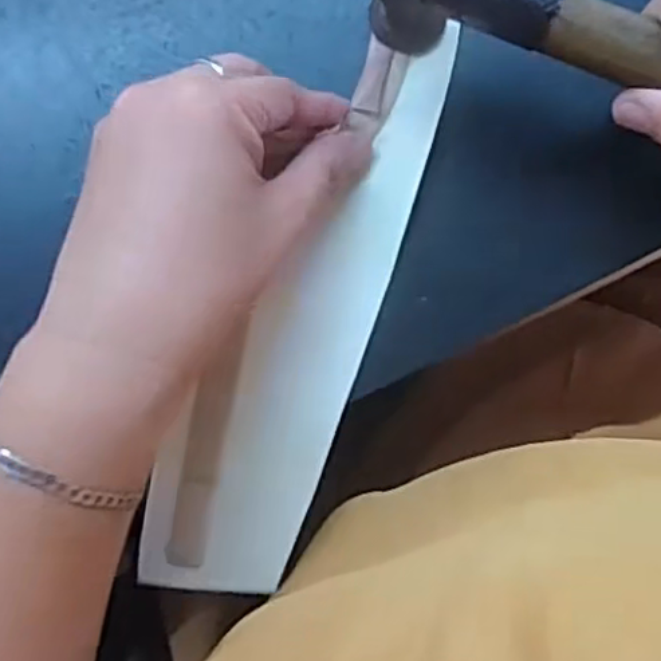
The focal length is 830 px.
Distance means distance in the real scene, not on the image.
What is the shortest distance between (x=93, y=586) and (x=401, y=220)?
158 mm

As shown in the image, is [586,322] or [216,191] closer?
[216,191]

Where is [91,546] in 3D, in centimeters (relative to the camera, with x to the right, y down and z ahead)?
(-6.9, 6.1, 26.3)

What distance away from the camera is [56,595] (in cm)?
25.8

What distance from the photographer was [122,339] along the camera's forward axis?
24.9 cm

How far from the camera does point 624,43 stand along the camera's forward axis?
255 millimetres

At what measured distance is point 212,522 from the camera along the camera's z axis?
0.33 metres

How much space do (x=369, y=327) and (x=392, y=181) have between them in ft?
0.18

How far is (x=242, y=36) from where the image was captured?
12.83 inches

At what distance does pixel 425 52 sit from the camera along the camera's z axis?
0.32 m

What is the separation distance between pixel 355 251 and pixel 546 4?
0.12 m

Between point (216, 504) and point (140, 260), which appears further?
point (216, 504)

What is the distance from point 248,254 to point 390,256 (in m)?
0.07

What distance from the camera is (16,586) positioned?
251 mm

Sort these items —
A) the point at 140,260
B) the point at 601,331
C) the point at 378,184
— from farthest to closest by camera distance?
the point at 601,331 → the point at 378,184 → the point at 140,260

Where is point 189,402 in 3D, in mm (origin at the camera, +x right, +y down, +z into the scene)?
(-52, 25, 324)

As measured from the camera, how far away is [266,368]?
32.2cm

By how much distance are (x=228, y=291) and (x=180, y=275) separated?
17mm

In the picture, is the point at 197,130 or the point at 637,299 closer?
the point at 197,130

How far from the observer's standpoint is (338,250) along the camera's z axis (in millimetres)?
318

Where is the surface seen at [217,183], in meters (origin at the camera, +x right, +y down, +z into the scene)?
(-0.035, -0.046, 0.255)

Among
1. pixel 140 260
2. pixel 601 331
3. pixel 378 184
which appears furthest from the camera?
pixel 601 331
